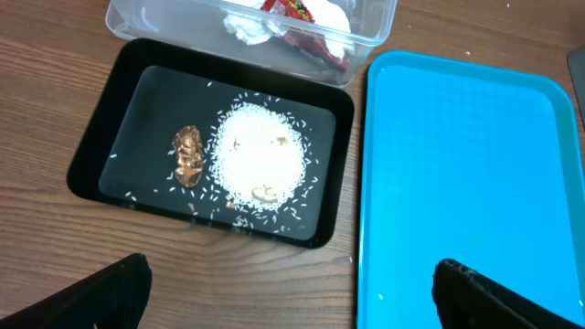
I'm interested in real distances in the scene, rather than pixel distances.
Question: How far does the point at (x=26, y=155) sit from the point at (x=225, y=169)? Answer in a sentence.
Answer: The point at (x=225, y=169) and the point at (x=26, y=155) are 8.4 inches apart.

Question: how far apart the point at (x=145, y=250) and the point at (x=464, y=226)
Answer in a sentence.
Answer: The real-world distance between the point at (x=145, y=250) and the point at (x=464, y=226) is approximately 14.7 inches.

Question: Let me know the depth of the point at (x=526, y=229). Answer in a sentence.
Answer: The distance between the lens and the point at (x=526, y=229) is 14.8 inches.

Question: Report the point-to-point distance between the point at (x=323, y=126) and the point at (x=526, y=229). Answer in a sentence.
Answer: The distance separating the point at (x=323, y=126) and the point at (x=526, y=229) is roughly 11.5 inches.

Question: what is distance of the point at (x=464, y=226) to the camera
Answer in a sentence.
Answer: From the viewpoint of this photo, the point at (x=464, y=226) is 14.4 inches away.

Question: Compare the depth of the point at (x=449, y=100) and the point at (x=26, y=155); which is closer to the camera? Answer in a sentence.
Answer: Depth-wise, of the point at (x=449, y=100) and the point at (x=26, y=155), the nearer is the point at (x=26, y=155).

Question: What is the depth value of the point at (x=323, y=126)? Answer in a sentence.
Answer: The distance between the lens and the point at (x=323, y=126) is 14.7 inches.

